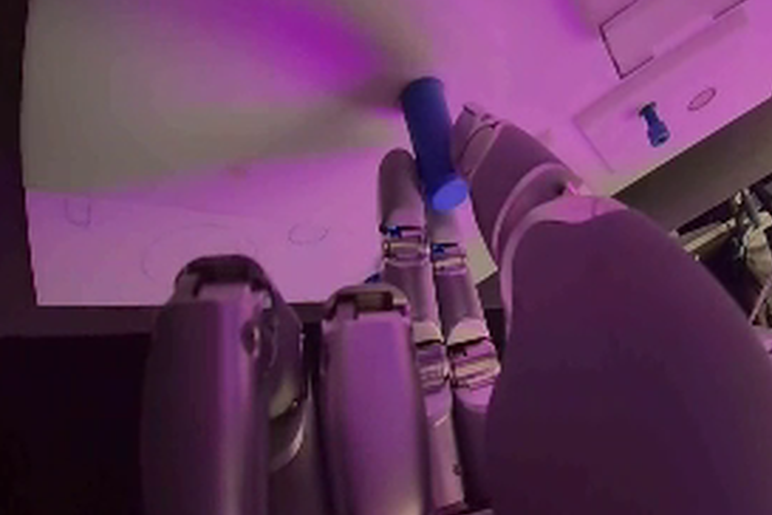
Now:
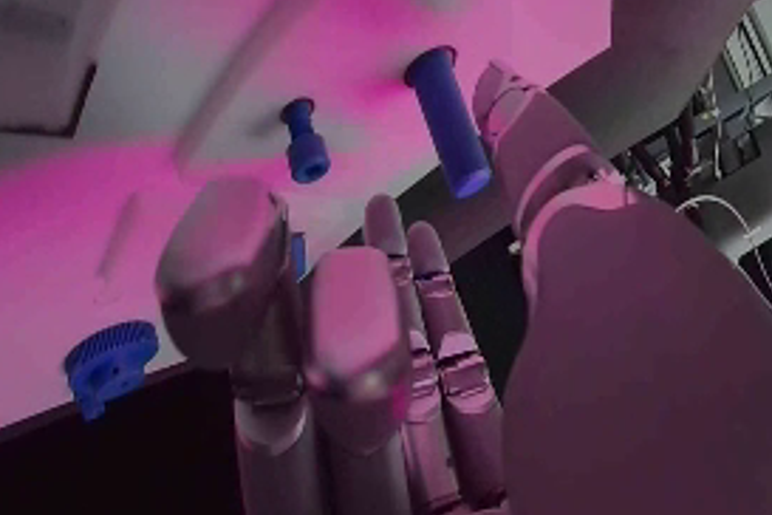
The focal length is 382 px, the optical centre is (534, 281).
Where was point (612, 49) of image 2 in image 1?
[769, 100]
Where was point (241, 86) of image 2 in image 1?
[634, 90]
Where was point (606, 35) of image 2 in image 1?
[770, 88]
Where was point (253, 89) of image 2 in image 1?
[636, 93]
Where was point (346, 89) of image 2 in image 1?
[662, 105]
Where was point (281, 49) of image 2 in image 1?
[659, 78]
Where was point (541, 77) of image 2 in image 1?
[728, 116]
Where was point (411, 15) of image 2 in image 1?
[703, 74]
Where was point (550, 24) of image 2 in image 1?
[745, 84]
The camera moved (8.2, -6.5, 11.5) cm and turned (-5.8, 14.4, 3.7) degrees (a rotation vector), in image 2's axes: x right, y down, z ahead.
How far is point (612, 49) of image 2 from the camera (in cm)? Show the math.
Same point in image 1: (769, 100)
Lens distortion: too large to triangulate
Estimated depth ≈ 22.8 cm
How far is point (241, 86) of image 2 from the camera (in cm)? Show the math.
Same point in image 1: (634, 90)
Lens distortion: too large to triangulate
Estimated depth ≈ 8.3 cm
